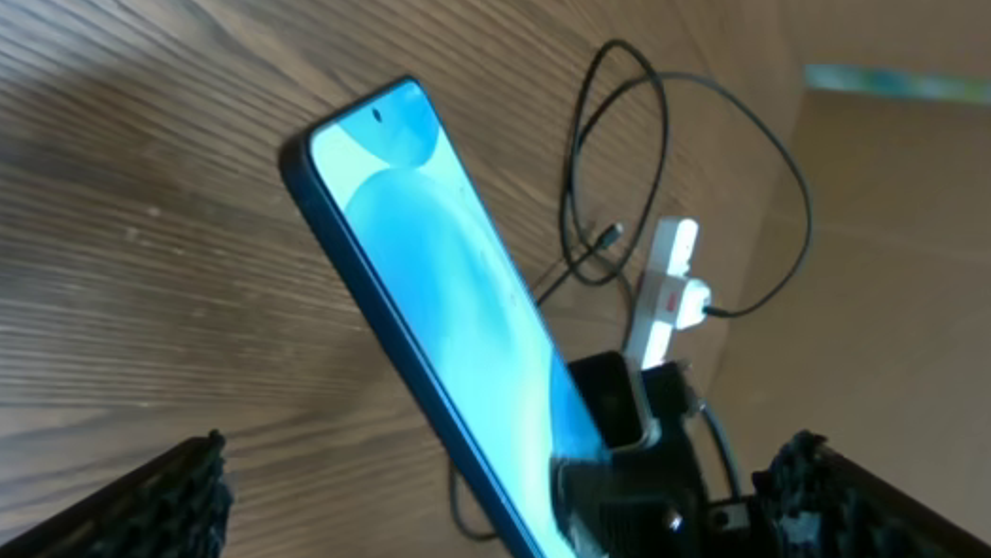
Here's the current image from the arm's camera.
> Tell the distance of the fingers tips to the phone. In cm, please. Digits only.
7.1
